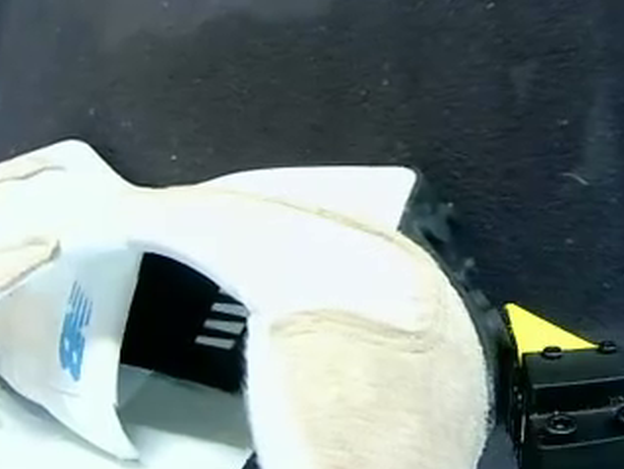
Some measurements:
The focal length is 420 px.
From the lens, the spot at (349, 34) is about 14cm away.
In this image, the depth of the spot at (130, 127) is roughly 17cm.
The range from the camera to the spot at (485, 50) is 13cm.
